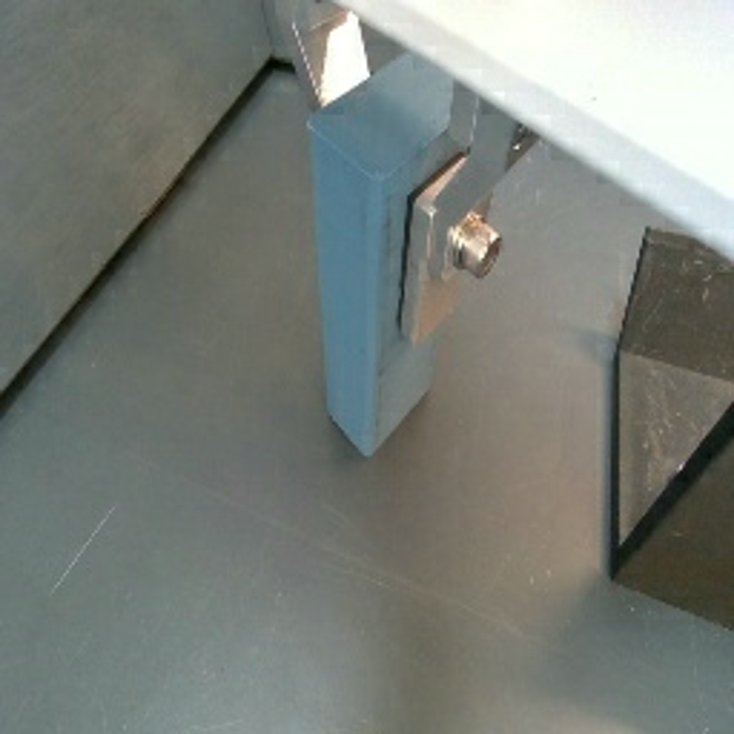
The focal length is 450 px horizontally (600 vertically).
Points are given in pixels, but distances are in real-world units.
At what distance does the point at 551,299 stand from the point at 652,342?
46 millimetres

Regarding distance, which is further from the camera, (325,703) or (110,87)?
(110,87)

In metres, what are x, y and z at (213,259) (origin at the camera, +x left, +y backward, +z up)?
(0.079, -0.243, 0.045)

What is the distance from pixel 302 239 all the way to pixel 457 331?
95 millimetres

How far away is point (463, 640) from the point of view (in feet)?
0.48

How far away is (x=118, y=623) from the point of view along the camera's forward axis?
154mm

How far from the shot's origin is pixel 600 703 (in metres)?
0.14

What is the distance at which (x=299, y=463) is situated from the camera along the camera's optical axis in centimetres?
18.2

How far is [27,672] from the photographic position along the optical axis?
14.8 cm

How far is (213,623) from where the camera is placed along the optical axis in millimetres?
153

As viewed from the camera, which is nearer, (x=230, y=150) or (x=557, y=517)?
(x=557, y=517)

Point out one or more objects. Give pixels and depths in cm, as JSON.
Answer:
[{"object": "dark counter", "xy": [202, 574], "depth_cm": 16.1}]

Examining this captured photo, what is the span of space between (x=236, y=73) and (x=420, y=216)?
0.26 m

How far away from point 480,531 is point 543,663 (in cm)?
3.7

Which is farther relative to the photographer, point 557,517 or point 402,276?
point 557,517

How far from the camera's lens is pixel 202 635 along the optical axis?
0.15 m

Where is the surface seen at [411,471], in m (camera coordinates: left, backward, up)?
(-0.021, -0.177, -0.030)

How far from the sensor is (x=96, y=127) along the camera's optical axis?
0.789ft
